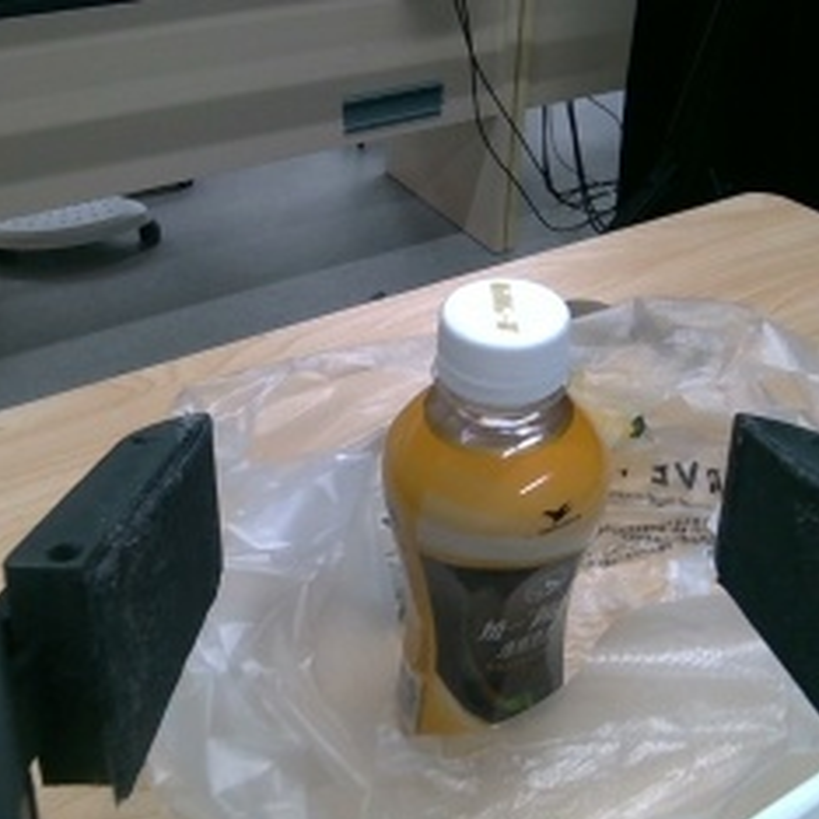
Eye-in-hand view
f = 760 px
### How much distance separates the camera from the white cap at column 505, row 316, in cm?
16.8 cm

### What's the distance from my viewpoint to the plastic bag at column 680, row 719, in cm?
17.2 cm

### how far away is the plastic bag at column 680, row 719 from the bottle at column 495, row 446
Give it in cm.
7.5 cm

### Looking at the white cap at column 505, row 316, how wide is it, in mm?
28 mm

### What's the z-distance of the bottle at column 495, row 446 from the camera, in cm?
17.5 cm

